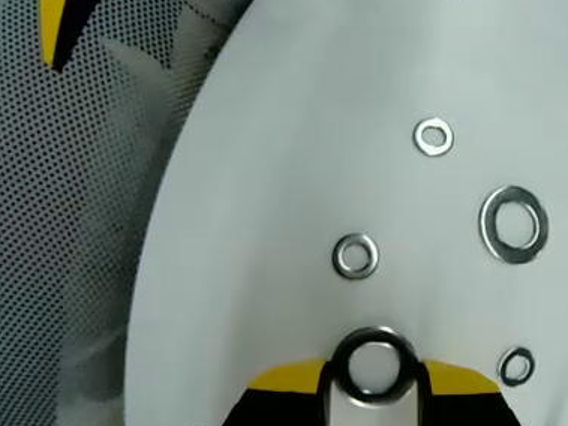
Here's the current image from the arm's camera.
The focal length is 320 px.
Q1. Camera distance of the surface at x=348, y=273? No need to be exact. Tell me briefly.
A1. The surface at x=348, y=273 sits 13 cm from the camera.

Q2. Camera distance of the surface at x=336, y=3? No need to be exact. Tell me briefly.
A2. The surface at x=336, y=3 sits 17 cm from the camera.

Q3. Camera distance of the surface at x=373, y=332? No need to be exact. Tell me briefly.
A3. The surface at x=373, y=332 sits 12 cm from the camera.

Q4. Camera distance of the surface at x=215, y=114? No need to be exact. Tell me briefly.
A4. The surface at x=215, y=114 sits 17 cm from the camera.

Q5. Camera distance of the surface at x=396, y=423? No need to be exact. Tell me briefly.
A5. The surface at x=396, y=423 sits 11 cm from the camera.

